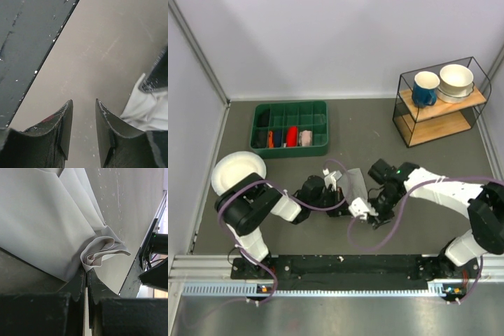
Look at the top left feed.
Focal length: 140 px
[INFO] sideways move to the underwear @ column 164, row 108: right: 115 mm
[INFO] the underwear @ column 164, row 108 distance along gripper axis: 19 mm
